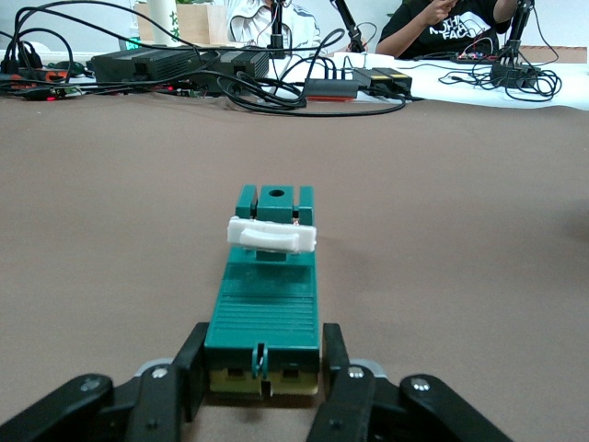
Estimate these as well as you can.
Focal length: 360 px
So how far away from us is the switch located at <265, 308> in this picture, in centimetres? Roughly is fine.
14 centimetres
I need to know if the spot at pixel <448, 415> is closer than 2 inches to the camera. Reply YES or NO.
NO
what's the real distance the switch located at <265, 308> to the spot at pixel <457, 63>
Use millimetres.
1168 millimetres
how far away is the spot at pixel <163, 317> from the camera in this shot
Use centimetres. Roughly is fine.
18 centimetres
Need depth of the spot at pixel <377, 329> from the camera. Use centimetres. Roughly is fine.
17 centimetres
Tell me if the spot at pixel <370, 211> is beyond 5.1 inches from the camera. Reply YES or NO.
YES
